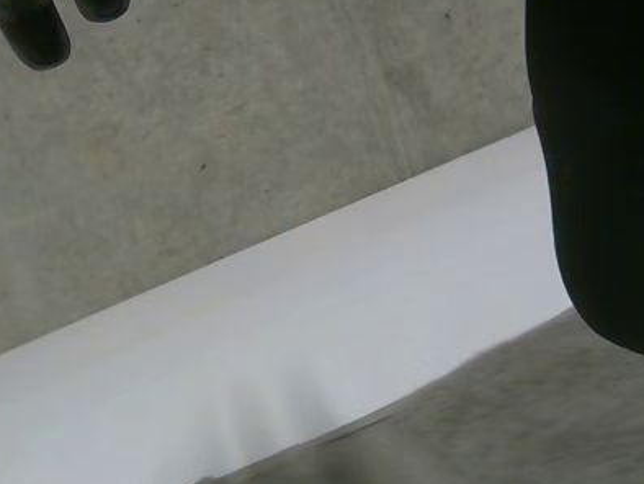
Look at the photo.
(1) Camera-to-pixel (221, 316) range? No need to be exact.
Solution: The depth is 21 in.
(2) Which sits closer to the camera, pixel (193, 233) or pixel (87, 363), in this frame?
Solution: Pixel (87, 363) is nearer the lens.
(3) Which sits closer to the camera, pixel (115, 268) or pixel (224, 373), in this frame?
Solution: Pixel (224, 373) is closer.
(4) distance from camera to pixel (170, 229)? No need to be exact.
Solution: It's about 27 in away.
